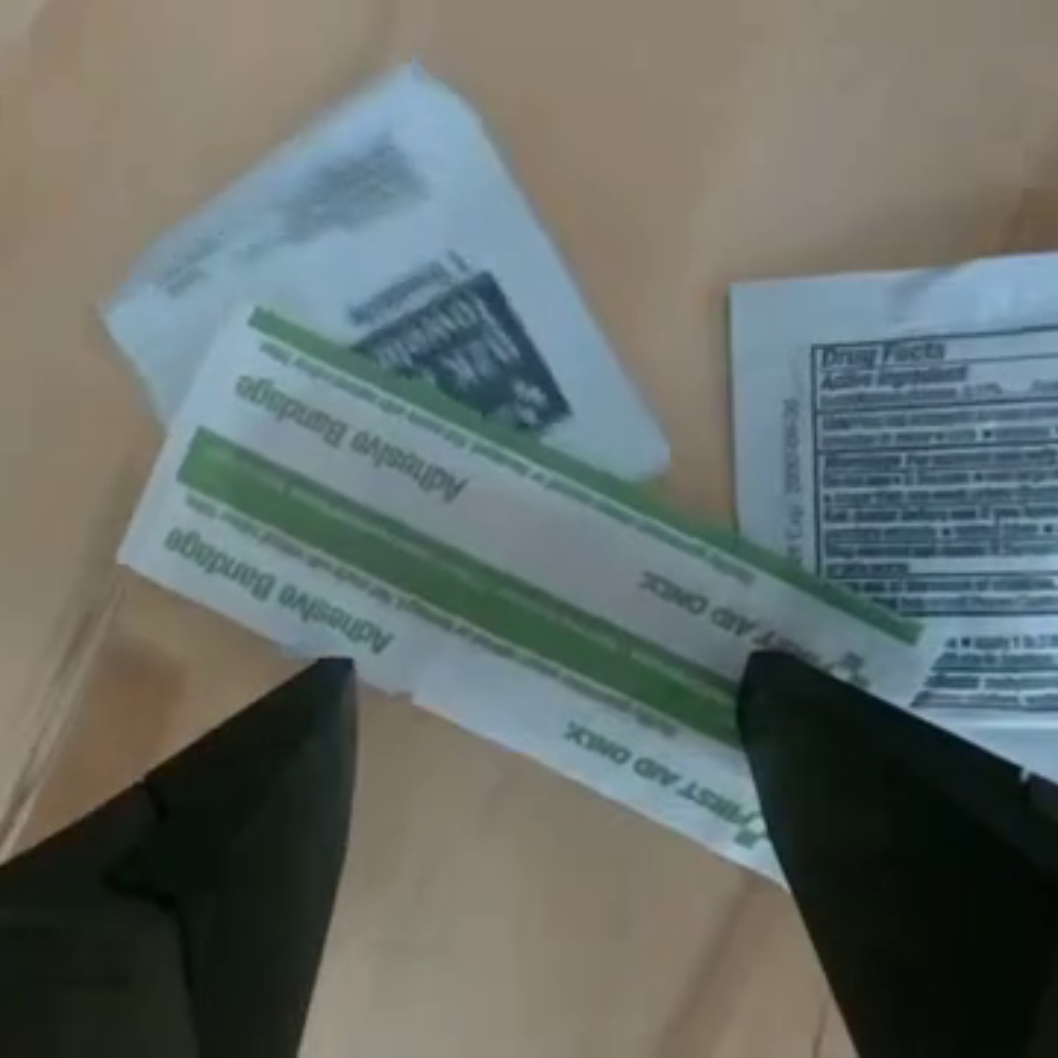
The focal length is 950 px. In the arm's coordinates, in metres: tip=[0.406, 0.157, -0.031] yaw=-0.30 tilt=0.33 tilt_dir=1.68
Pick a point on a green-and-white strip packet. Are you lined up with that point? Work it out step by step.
Green-and-white strip packet: pixel (489, 603)
Spot straight below the gripper: (570, 683)
Offset right in the picture ≈ -0.009 m
Offset up in the picture ≈ 0.010 m
Picture right, in the arm's axes = (cos(yaw), sin(yaw)) = (cos(-0.30), sin(-0.30)) = (0.955, -0.296)
Picture up, in the arm's axes = (-sin(yaw), cos(yaw)) = (0.296, 0.955)
Move = offset right * picture right + offset up * picture up = -0.009 * (0.955, -0.296) + 0.010 * (0.296, 0.955) = (-0.006, 0.012) m
Goal = tip + move = (0.406, 0.157) + (-0.006, 0.012) = (0.400, 0.169) m
Length of the move = sqrt((-0.006)^2 + 0.012^2) = 0.013 m
Lined up (within 0.02 m)? 0.013 < 0.02, so yes
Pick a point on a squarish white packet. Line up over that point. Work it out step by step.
Squarish white packet: pixel (401, 251)
Spot straight below the gripper: (570, 683)
Offset right in the picture ≈ -0.020 m
Offset up in the picture ≈ 0.051 m
Picture right, in the arm's axes = (cos(yaw), sin(yaw)) = (cos(-0.30), sin(-0.30)) = (0.955, -0.296)
Picture up, in the arm's axes = (-sin(yaw), cos(yaw)) = (0.296, 0.955)
Move = offset right * picture right + offset up * picture up = -0.020 * (0.955, -0.296) + 0.051 * (0.296, 0.955) = (-0.004, 0.055) m
Goal = tip + move = (0.406, 0.157) + (-0.004, 0.055) = (0.402, 0.212) m
Length of the move = sqrt((-0.004)^2 + 0.055^2) = 0.055 m
Lined up before the move (within 0.02 m)? 0.055 >= 0.02, so no
